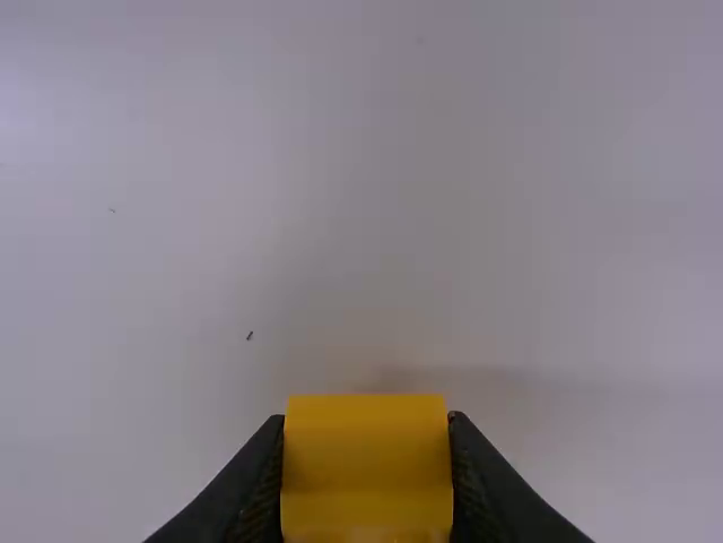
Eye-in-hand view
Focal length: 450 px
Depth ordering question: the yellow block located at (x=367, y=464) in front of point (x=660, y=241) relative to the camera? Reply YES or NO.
YES.

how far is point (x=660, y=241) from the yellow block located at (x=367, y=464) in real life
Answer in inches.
My estimate is 3.4 inches.

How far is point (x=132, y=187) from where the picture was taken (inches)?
It's about 4.0 inches away.

